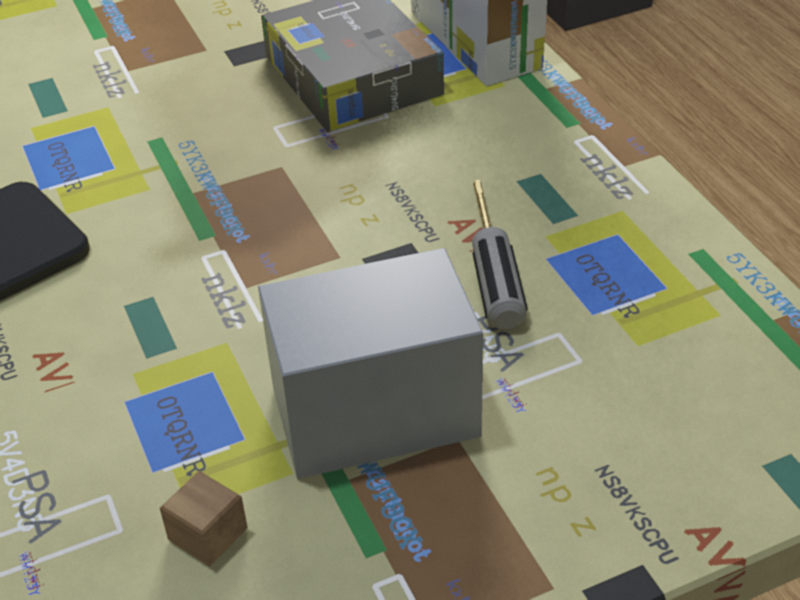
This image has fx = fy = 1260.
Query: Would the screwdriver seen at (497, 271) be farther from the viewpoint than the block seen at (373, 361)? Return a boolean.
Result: true
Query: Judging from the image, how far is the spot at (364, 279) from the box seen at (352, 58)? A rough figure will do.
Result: about 21 centimeters
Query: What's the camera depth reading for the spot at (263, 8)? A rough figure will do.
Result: about 75 centimeters
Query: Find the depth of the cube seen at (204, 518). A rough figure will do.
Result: about 45 centimeters
